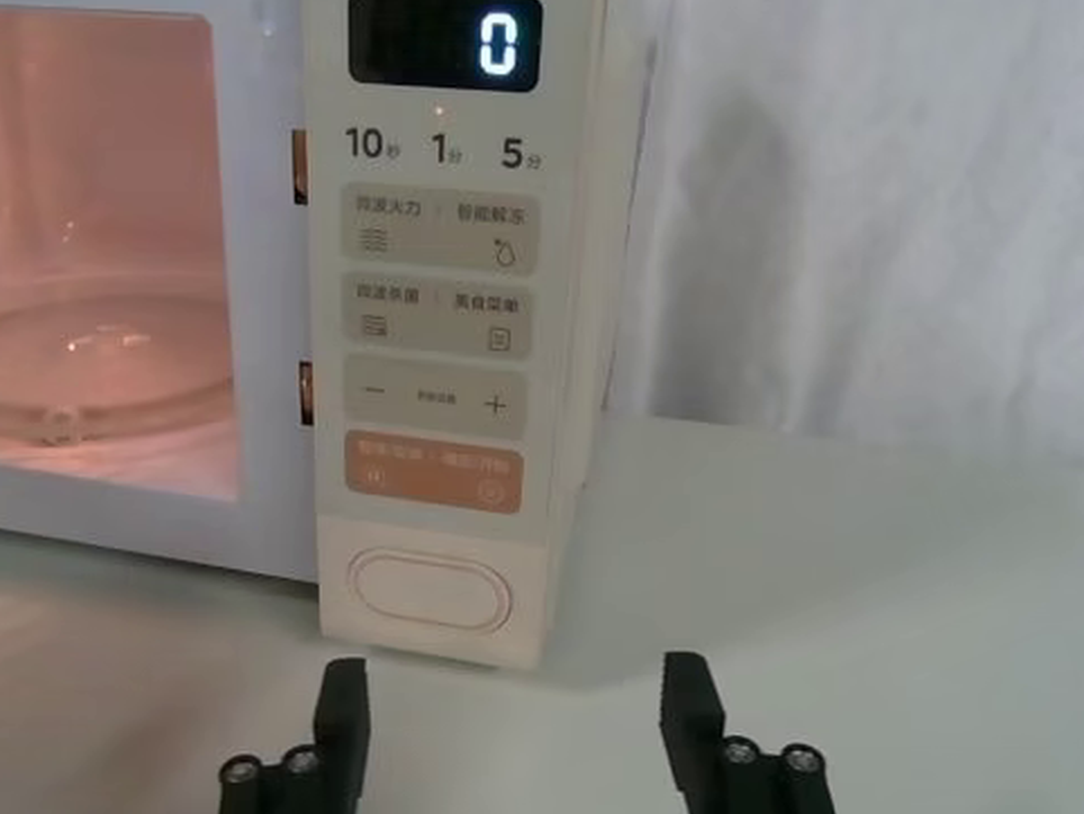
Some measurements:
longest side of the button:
58 mm
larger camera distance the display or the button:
the button
